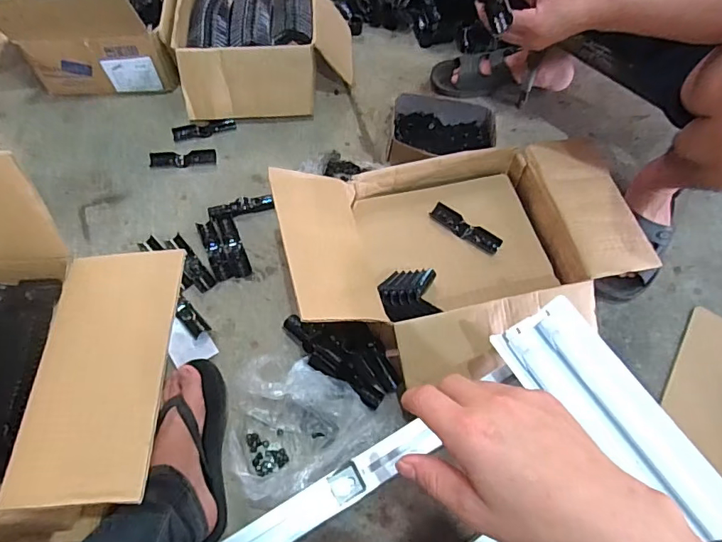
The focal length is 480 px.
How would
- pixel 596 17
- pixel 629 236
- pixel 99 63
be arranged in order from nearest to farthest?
pixel 596 17 → pixel 629 236 → pixel 99 63

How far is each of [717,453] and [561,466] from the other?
711mm

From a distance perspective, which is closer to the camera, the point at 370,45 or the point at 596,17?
the point at 596,17

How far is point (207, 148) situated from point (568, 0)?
0.713m

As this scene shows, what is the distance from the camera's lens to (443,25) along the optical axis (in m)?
1.216

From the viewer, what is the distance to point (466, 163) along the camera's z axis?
2.844ft

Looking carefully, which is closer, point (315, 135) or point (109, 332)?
point (109, 332)

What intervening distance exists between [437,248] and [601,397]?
1.131 feet

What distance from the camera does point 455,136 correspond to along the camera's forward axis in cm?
99.6

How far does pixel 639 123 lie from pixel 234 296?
38.62 inches

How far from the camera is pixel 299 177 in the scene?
744mm

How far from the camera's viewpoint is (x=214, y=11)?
1.090 m

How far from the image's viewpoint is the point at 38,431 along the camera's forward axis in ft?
1.511

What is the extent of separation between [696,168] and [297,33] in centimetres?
85.2

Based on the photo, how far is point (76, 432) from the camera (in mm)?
456

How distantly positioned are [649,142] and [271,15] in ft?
2.962

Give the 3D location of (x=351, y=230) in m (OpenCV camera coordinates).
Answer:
(-0.015, -0.062, 0.740)

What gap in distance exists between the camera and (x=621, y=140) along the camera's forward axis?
1073mm

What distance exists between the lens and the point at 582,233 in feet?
2.488

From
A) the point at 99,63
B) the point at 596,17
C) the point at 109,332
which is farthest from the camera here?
the point at 99,63

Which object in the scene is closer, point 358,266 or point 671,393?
point 358,266

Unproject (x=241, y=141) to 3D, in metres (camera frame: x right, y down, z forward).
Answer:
(-0.251, -0.274, 1.011)

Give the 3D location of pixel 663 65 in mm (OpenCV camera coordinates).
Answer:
(475, -323, 754)
